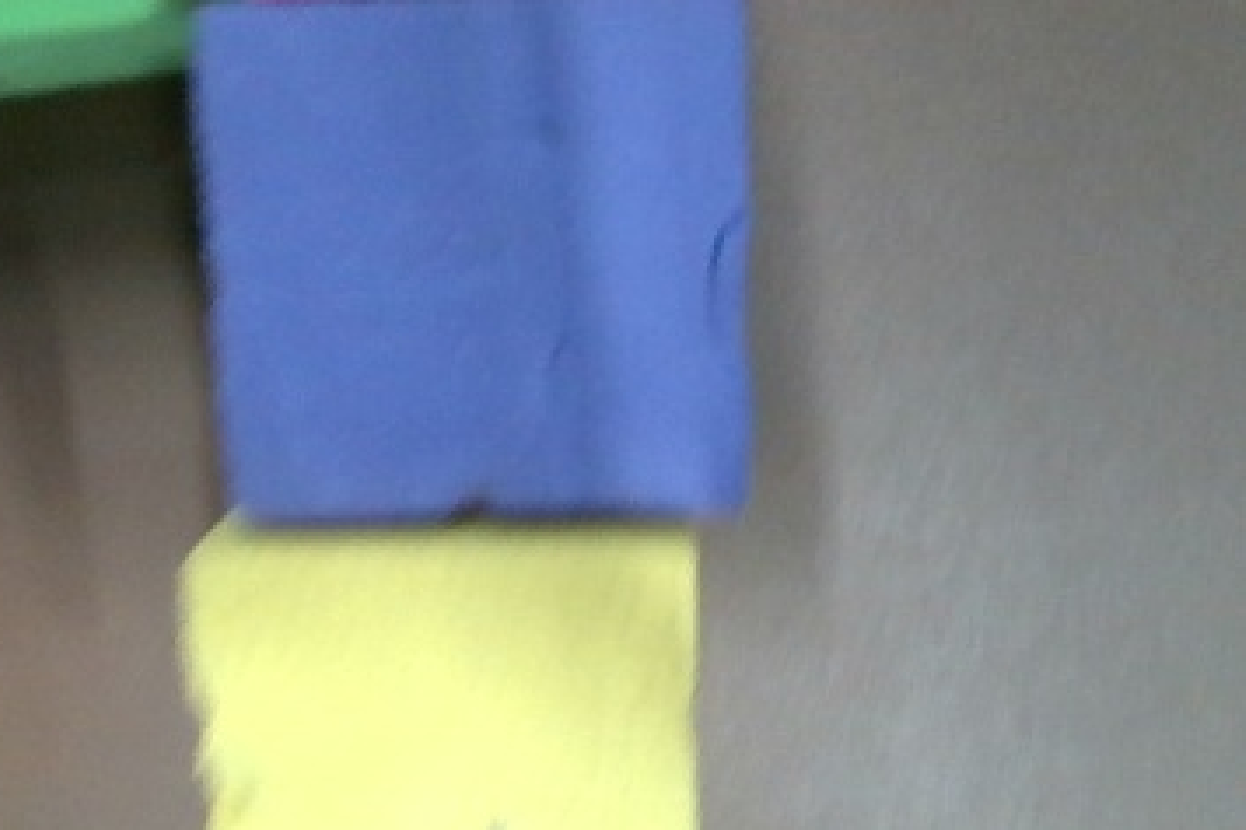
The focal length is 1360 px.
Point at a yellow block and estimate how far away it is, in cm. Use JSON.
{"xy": [449, 709], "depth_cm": 15.6}
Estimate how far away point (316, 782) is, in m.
0.158
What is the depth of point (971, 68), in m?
0.199
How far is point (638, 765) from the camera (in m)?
0.155
